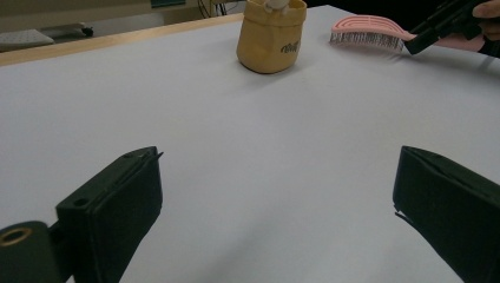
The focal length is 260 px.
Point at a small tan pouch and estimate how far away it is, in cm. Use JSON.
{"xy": [271, 30], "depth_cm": 29.3}
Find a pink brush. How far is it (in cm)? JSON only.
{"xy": [361, 30], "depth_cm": 40.7}
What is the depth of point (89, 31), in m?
1.79
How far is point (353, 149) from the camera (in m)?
0.24
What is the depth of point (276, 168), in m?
0.21
